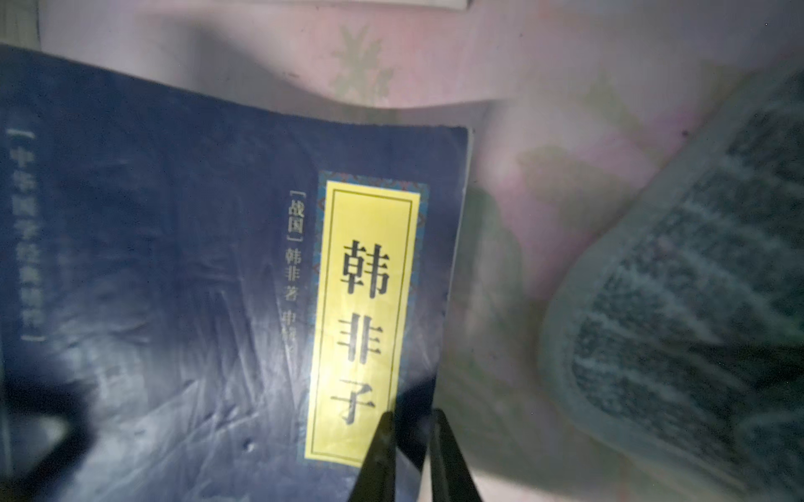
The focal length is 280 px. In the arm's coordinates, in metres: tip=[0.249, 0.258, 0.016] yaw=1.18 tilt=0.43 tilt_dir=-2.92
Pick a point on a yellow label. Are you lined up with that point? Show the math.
Yellow label: pixel (366, 321)
Where the gripper would land: (403, 416)
Gap right in the picture ≈ -0.012 m
Gap up in the picture ≈ 0.031 m
Picture right, in the arm's axes = (cos(yaw), sin(yaw)) = (cos(1.18), sin(1.18)) = (0.381, 0.925)
Picture up, in the arm's axes = (-sin(yaw), cos(yaw)) = (-0.925, 0.381)
Move = gap right × picture right + gap up × picture up = -0.012 × (0.381, 0.925) + 0.031 × (-0.925, 0.381) = (-0.033, 0.001) m
Goal = tip + move = (0.249, 0.258) + (-0.033, 0.001) = (0.216, 0.259) m
Distance to move = √((-0.033)² + 0.001²) = 0.033 m
Lined up (within 0.02 m)? 0.033 ≥ 0.02, so no
